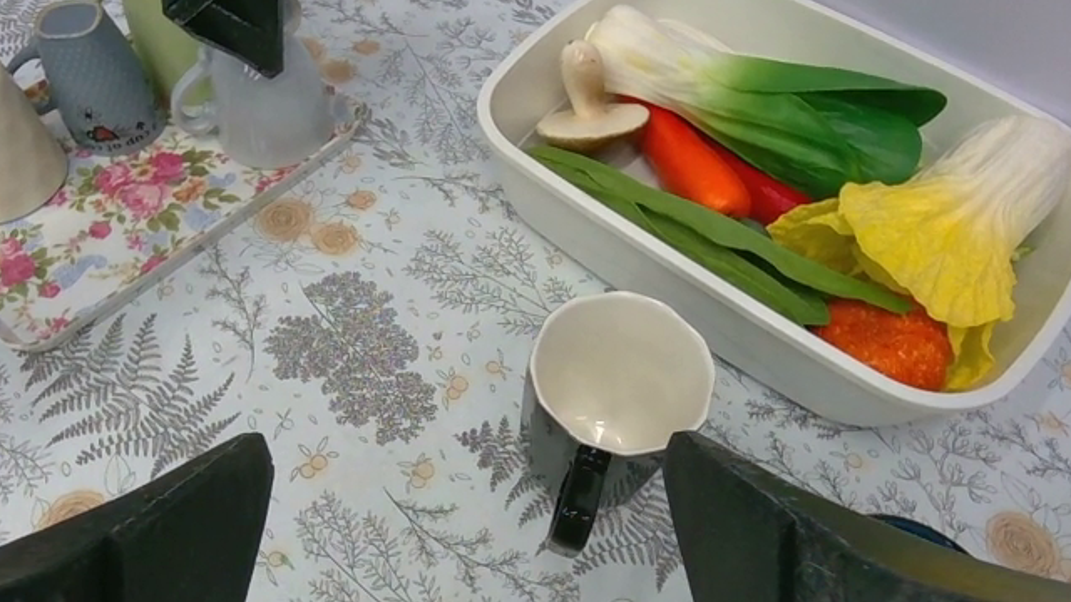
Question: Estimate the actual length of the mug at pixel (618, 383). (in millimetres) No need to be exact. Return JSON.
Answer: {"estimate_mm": 108}

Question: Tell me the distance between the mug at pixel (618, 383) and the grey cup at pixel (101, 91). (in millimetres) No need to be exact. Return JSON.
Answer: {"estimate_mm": 397}

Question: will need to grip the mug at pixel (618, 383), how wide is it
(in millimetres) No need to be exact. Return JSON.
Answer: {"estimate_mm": 76}

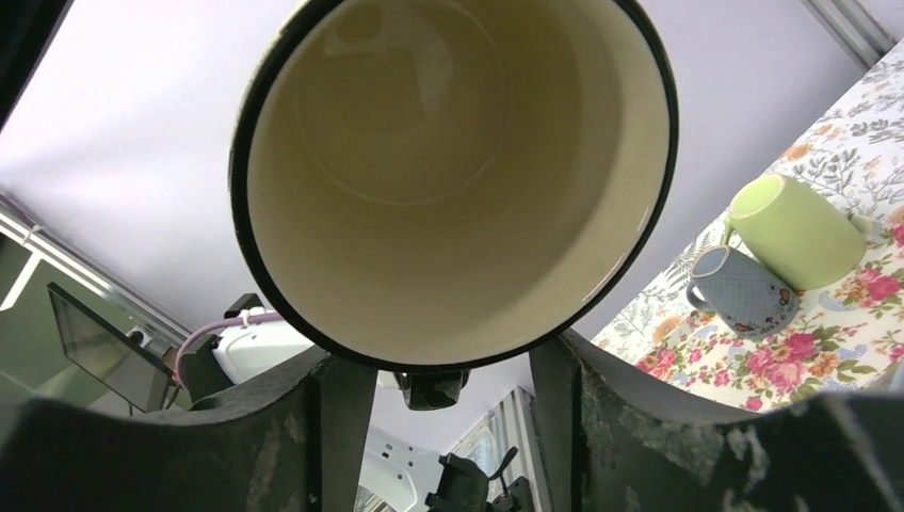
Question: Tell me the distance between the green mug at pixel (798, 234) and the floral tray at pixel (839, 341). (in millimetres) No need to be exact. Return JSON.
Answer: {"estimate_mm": 101}

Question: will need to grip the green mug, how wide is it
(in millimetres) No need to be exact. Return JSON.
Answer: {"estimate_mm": 82}

